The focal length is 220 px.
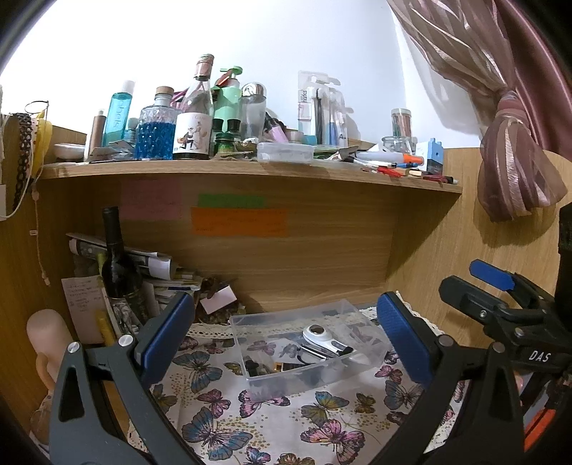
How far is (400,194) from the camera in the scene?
0.532m

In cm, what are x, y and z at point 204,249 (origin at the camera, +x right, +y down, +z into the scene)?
(-17.9, 4.0, 45.9)

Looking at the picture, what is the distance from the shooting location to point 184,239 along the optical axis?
44.3cm

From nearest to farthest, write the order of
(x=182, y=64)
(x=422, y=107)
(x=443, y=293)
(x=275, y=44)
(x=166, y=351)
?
(x=166, y=351)
(x=443, y=293)
(x=182, y=64)
(x=275, y=44)
(x=422, y=107)

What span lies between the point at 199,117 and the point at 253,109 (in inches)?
4.66

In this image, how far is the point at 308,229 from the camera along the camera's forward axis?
50.8cm

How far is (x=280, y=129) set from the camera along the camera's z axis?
1.169ft

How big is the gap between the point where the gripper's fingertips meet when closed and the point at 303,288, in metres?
0.427

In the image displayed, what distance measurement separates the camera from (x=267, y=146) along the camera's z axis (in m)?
0.224

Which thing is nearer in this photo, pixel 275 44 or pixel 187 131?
pixel 187 131

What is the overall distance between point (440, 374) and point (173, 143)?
32.6 centimetres

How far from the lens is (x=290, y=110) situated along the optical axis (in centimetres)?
45.1

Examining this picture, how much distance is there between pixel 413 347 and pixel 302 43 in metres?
0.627

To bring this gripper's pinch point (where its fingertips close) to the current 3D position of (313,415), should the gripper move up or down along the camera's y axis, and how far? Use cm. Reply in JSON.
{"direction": "down", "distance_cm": 24.1}

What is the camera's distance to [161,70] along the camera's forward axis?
347 millimetres

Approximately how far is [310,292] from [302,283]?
1.38 inches

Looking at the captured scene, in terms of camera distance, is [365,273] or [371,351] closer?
[371,351]

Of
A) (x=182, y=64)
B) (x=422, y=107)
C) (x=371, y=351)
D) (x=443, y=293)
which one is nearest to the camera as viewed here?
(x=443, y=293)

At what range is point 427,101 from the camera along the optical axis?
431mm

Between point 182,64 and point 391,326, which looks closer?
point 391,326

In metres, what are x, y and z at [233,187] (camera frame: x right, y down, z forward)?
(-0.111, -0.091, 0.445)

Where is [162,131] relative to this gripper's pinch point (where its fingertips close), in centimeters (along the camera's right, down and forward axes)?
(-16.3, -16.6, 10.3)

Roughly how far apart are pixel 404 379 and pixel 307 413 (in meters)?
0.193

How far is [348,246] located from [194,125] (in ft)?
1.464

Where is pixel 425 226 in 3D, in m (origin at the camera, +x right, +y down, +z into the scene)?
(0.331, -0.010, 0.446)

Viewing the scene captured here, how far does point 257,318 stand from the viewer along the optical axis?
0.406 m

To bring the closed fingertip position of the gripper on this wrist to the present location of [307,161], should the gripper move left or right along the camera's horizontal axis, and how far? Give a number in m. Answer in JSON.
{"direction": "right", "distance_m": 0.025}
